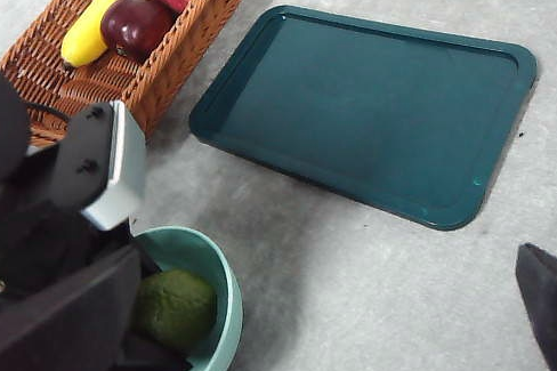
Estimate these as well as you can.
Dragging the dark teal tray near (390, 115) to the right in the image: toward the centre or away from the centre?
Away from the centre.
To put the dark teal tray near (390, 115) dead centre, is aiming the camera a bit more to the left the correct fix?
No.
